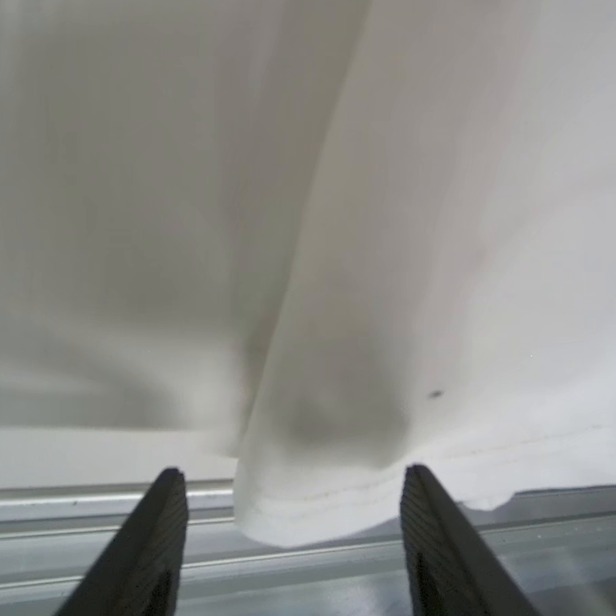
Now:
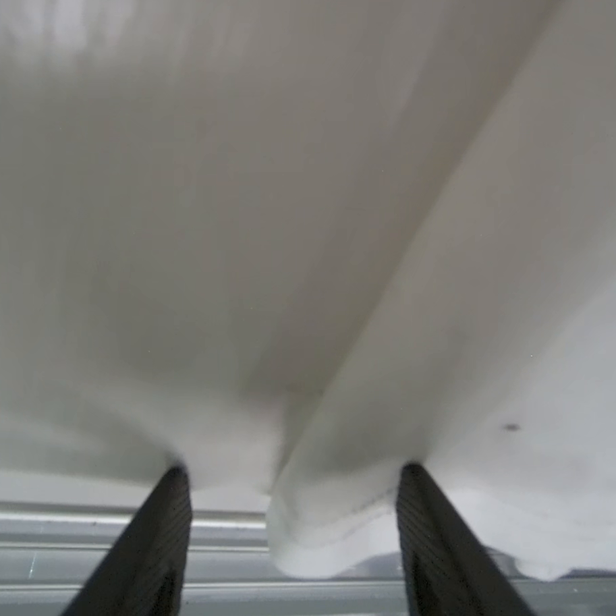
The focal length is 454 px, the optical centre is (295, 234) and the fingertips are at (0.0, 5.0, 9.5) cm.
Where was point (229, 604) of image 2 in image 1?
[215, 582]
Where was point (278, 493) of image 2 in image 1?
[245, 459]
